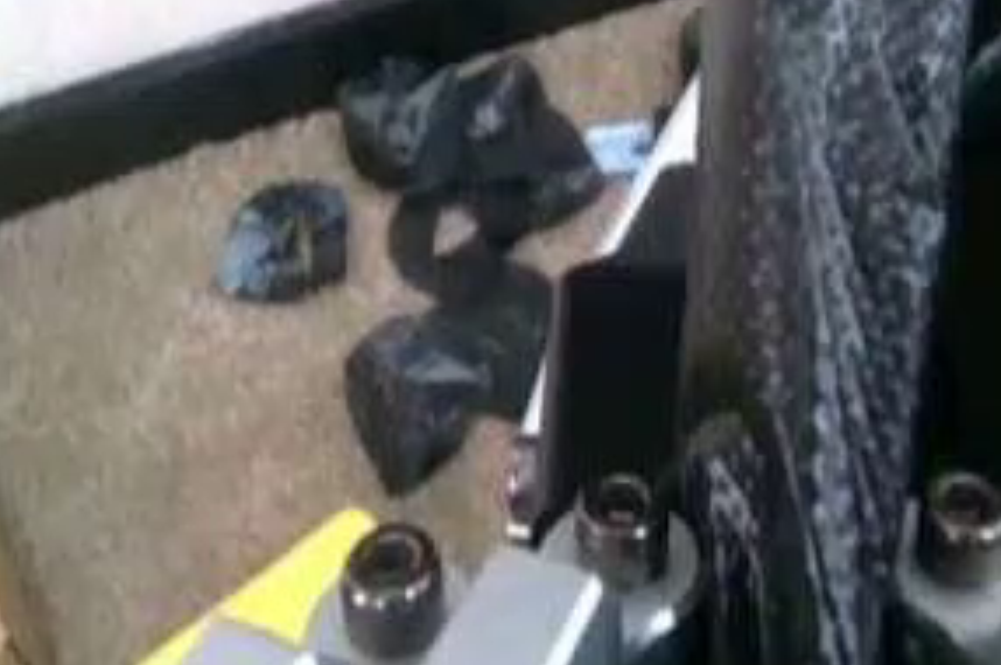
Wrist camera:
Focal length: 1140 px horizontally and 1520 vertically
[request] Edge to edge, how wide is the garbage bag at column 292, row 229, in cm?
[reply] Just about 5.6 cm.
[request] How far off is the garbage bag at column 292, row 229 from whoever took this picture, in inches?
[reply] It's roughly 22.1 in from the lens.
